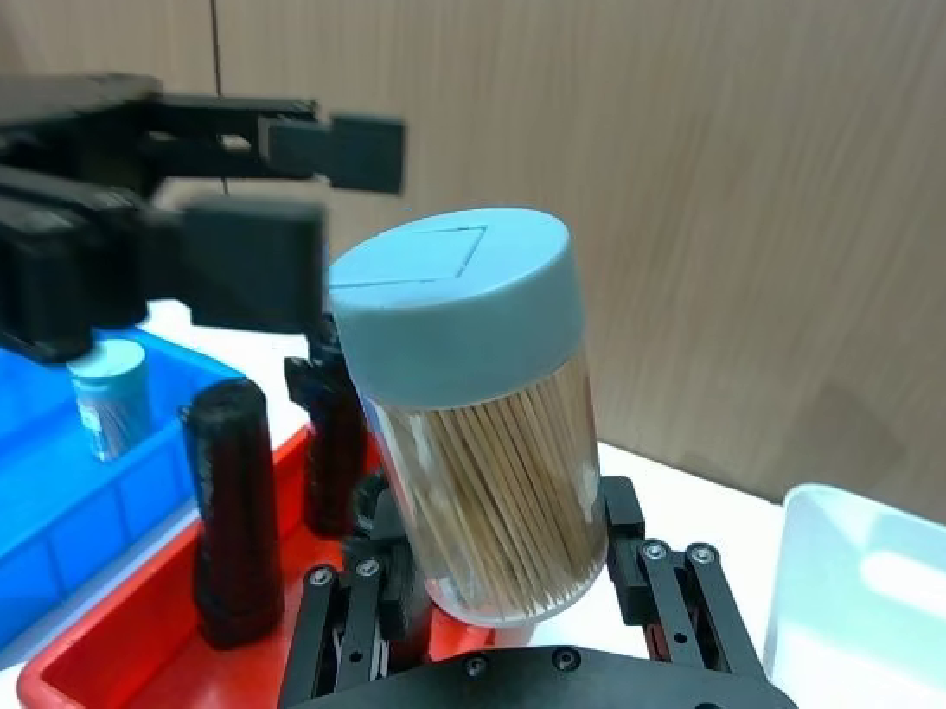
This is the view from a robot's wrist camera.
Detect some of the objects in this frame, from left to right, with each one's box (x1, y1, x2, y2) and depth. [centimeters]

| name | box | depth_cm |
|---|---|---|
| red plastic tray | [17, 431, 491, 709] | 35.9 |
| black cylindrical bottle | [183, 379, 284, 648] | 37.0 |
| black cylindrical bottle | [285, 315, 368, 538] | 44.2 |

